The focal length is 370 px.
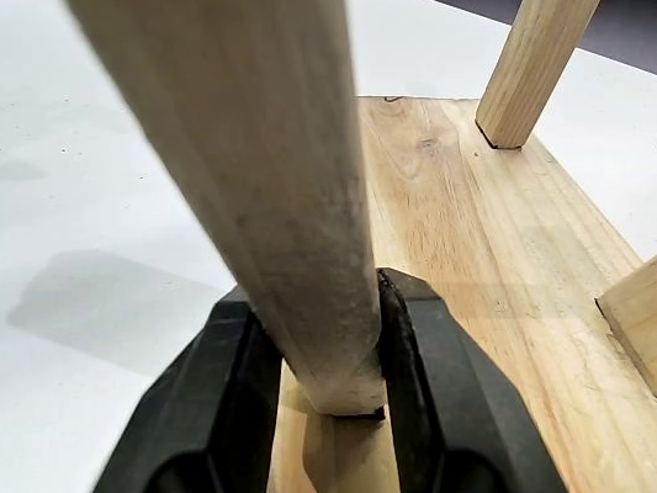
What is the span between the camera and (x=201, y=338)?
65mm

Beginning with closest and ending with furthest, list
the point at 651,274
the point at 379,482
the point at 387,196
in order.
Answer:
the point at 379,482, the point at 651,274, the point at 387,196

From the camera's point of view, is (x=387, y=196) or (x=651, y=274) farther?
(x=387, y=196)

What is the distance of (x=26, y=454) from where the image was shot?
10.9 cm

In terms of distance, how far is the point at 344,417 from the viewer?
112mm

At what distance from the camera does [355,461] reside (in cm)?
10.4

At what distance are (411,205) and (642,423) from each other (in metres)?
0.126

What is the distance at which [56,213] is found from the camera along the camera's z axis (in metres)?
0.194

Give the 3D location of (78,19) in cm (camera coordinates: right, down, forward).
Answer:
(-2.4, -2.1, 3.5)

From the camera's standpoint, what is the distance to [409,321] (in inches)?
2.63

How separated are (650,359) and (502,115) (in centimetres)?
16.3

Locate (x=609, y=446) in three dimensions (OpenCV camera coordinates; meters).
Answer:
(0.080, 0.057, 0.107)

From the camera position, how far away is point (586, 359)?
128 mm

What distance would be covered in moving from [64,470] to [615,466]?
15.8 cm

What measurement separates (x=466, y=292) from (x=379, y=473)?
77 millimetres

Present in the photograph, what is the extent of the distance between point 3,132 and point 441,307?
0.322 metres

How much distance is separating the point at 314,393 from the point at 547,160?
224 mm

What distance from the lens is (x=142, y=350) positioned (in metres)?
0.136

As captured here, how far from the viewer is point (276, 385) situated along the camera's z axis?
77 millimetres

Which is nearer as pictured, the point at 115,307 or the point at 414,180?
the point at 115,307

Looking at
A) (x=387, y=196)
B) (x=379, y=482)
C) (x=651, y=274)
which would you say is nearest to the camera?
(x=379, y=482)

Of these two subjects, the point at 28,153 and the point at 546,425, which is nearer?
the point at 546,425

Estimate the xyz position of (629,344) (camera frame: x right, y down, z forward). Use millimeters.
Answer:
(105, 35, 133)
